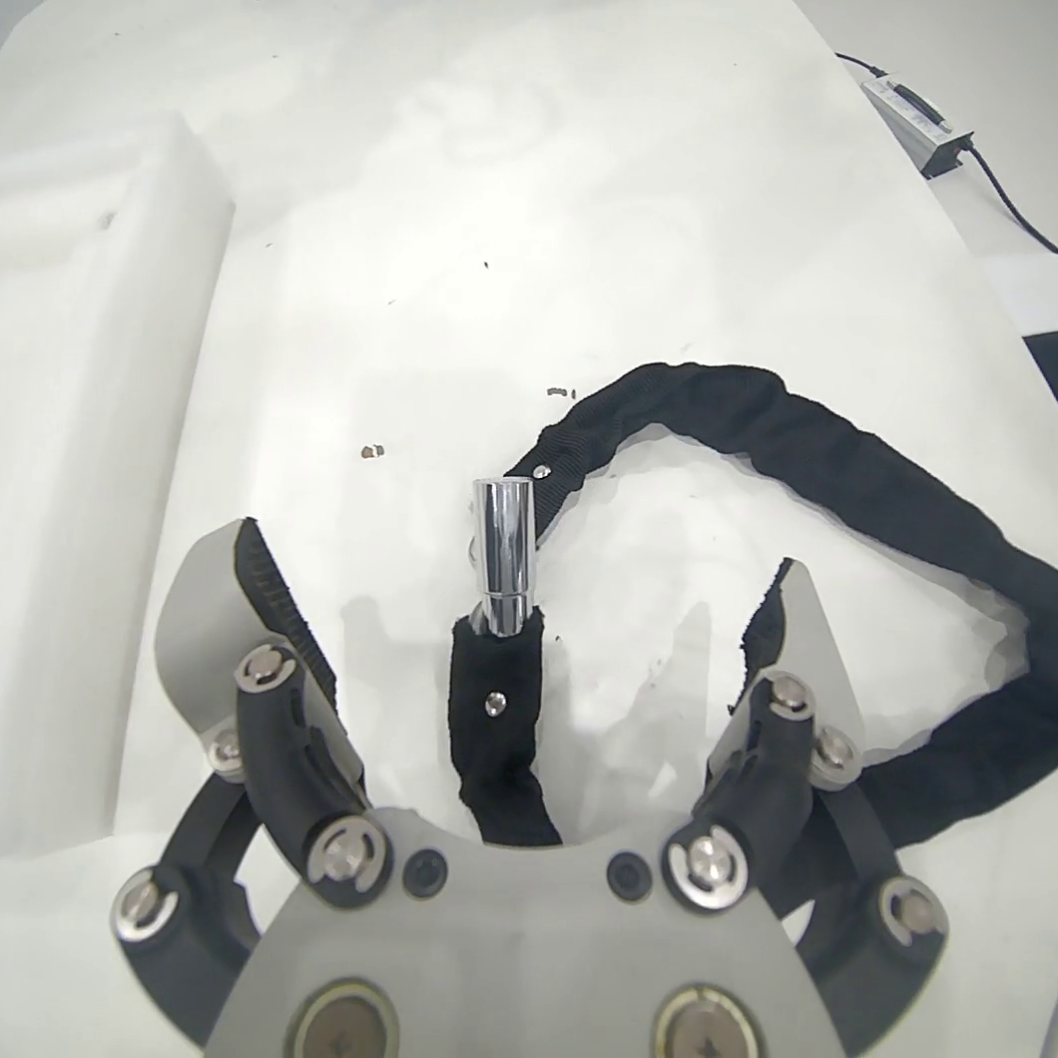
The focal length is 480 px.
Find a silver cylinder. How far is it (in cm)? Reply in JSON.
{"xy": [502, 501], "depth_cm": 13.6}
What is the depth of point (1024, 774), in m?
0.127
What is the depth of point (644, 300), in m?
0.212
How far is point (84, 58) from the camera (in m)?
0.305
